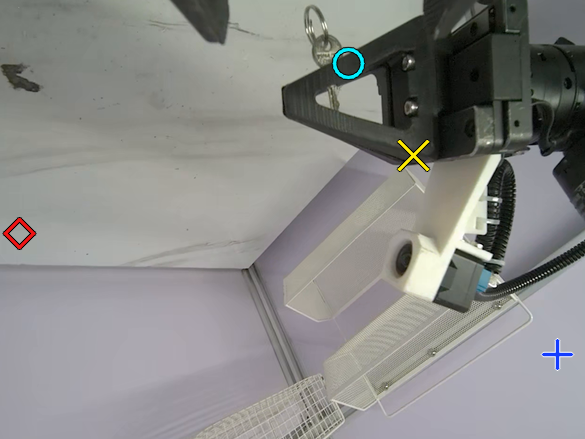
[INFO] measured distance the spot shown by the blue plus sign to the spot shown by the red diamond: 31 inches.
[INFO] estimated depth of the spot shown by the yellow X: 6 inches.
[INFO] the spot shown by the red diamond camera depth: 19 inches.
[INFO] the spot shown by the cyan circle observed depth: 6 inches.
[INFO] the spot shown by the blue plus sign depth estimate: 18 inches.
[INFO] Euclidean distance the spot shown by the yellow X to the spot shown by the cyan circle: 2 inches.
